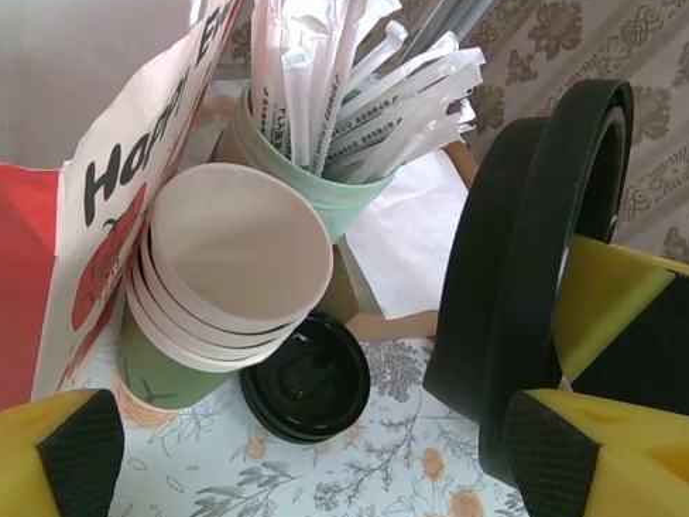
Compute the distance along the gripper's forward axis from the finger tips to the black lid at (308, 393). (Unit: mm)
214 millimetres from the fingertips.
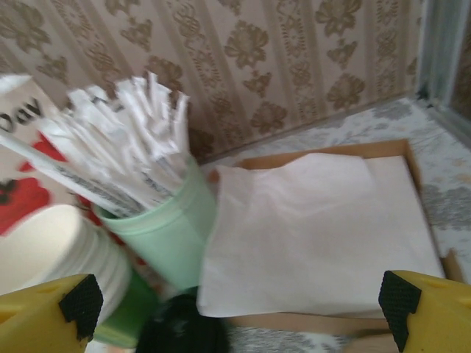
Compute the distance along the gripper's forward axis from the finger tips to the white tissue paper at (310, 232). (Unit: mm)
189 millimetres from the fingertips.
